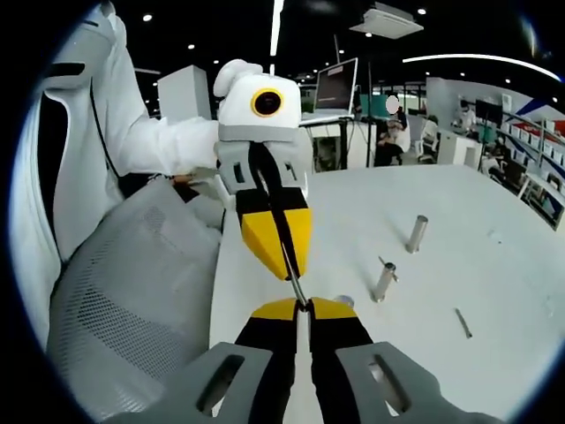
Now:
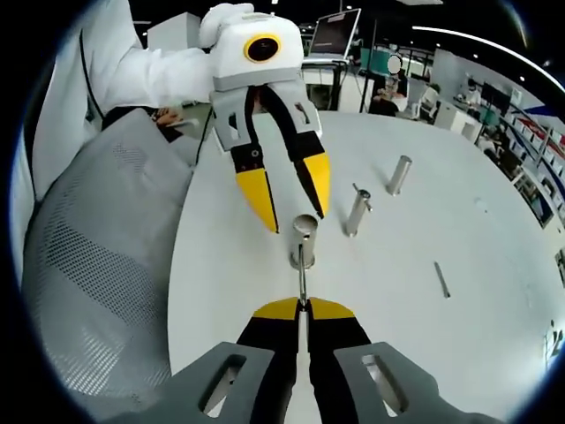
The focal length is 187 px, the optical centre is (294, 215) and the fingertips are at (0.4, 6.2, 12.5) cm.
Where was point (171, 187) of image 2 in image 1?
[197, 253]
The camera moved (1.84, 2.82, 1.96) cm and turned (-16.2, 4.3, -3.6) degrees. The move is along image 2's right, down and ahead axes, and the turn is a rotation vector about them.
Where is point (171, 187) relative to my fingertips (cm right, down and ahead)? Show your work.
Same point in image 1: (197, 253)
Lens distortion: too large to triangulate
Depth by eye ~ 25.3 cm
Right of the camera ~ -20.0 cm
Down from the camera ~ -4.5 cm
From the fingertips = (right, down, depth) - fingertips = (-20.0, -4.5, 25.3) - (0.4, 6.2, 12.5) = (-20.4, -10.7, 12.8) cm
Between the fingers? no
